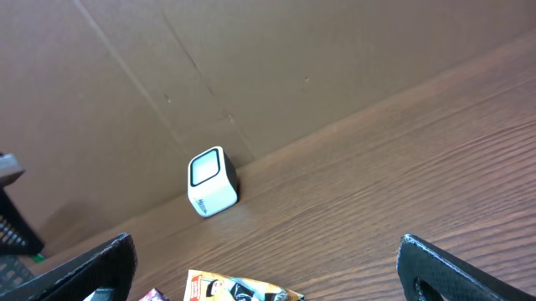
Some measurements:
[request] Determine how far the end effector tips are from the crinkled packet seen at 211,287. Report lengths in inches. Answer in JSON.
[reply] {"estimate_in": 8.8}
